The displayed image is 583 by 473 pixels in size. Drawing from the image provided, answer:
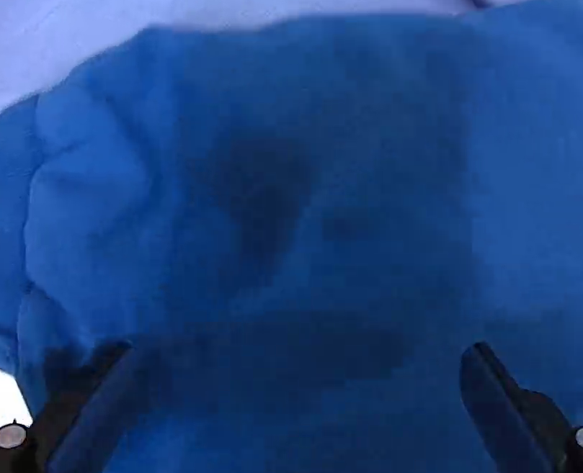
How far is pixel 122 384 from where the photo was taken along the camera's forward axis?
0.103 metres

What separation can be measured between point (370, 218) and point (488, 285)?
4.7 centimetres

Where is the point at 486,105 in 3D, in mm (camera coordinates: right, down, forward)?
(72, -49, 149)

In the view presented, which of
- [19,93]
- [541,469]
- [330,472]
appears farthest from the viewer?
[19,93]

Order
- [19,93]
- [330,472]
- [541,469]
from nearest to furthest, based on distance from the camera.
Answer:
1. [541,469]
2. [330,472]
3. [19,93]

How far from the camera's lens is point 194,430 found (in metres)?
0.128

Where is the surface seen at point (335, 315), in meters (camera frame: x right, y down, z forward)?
(0.014, 0.025, 0.138)

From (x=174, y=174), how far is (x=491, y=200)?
0.358 ft

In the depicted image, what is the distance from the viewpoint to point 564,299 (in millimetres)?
137

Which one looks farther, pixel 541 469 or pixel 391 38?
pixel 391 38

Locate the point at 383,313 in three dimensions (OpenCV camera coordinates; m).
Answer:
(0.029, 0.025, 0.138)

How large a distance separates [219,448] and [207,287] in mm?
52

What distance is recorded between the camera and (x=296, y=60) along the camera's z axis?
15.2 centimetres

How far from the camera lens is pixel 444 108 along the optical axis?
0.492 feet

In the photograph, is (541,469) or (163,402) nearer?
(541,469)

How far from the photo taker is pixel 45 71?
0.600ft

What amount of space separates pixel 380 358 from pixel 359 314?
1.6 centimetres

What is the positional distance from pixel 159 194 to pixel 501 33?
0.146 metres

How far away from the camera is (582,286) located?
13.7cm

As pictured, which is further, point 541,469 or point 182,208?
point 182,208

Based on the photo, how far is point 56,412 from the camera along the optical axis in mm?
77

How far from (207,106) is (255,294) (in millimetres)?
66

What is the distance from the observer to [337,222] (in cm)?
14.4
